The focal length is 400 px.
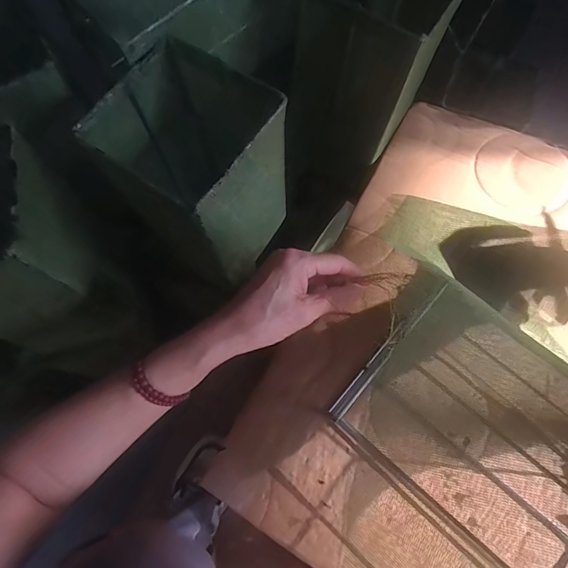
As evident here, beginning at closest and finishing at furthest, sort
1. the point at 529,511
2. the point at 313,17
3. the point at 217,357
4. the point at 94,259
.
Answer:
the point at 217,357, the point at 529,511, the point at 313,17, the point at 94,259

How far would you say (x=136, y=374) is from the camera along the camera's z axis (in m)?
0.313

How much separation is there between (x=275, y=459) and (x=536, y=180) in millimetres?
452

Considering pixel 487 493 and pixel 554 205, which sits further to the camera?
pixel 554 205

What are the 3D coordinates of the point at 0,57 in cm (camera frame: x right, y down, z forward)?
(-46.2, -36.9, 65.2)

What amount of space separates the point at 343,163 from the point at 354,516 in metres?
0.464

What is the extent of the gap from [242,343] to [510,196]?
1.275ft

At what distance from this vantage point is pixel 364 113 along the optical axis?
0.548m

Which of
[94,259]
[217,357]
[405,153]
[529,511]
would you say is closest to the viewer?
[217,357]

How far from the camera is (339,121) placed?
55.4 cm

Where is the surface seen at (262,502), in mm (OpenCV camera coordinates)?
(-22, 215, 394)

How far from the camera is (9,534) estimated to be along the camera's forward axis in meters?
0.287

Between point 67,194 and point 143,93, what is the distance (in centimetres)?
12.6

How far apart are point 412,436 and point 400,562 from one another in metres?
0.111

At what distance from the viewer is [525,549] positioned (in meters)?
0.370

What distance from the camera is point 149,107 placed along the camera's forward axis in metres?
0.417

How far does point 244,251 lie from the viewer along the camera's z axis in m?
0.475

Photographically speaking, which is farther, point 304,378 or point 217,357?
point 304,378

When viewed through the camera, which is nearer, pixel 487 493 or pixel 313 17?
pixel 487 493

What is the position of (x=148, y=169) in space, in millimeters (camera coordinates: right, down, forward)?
(-157, -132, 462)

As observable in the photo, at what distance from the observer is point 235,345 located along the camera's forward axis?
30.7 cm

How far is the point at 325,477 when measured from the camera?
0.399m

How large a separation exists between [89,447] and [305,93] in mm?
457
